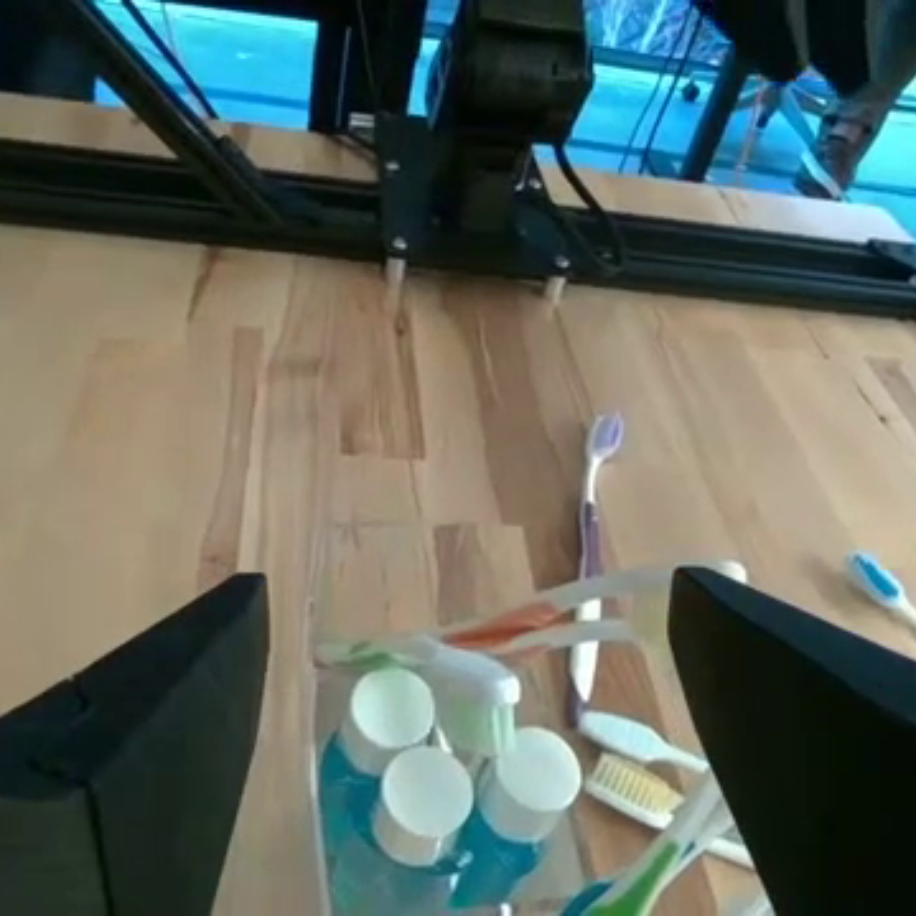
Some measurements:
- Does the white cap near column 426, row 797 measure less than 4 cm from side to side? True or false?
- true
- Estimate the actual length of the white cap near column 426, row 797.
- 2.9 cm
- Please report the distance between the lens and the white-capped blue bottle near column 533, row 777.
- 20.5 cm
- How far does the white cap near column 426, row 797 lie from the point of view of this shot?
- 19.8 cm
- Distance, the white-capped blue bottle near column 533, row 777 to the white cap near column 426, row 797?
- 2.8 cm
